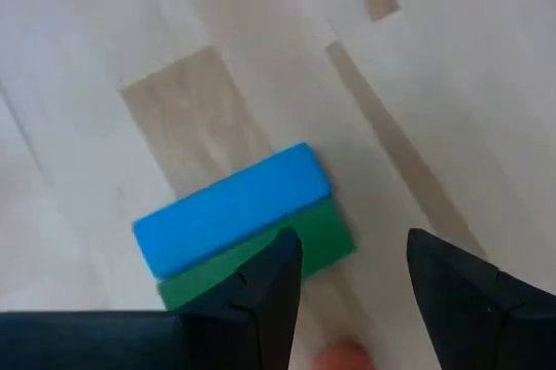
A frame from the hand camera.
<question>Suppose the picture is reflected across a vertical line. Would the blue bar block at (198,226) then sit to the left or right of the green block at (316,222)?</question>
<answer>right</answer>
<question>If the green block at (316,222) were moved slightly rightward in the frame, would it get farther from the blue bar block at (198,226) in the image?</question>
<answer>yes</answer>
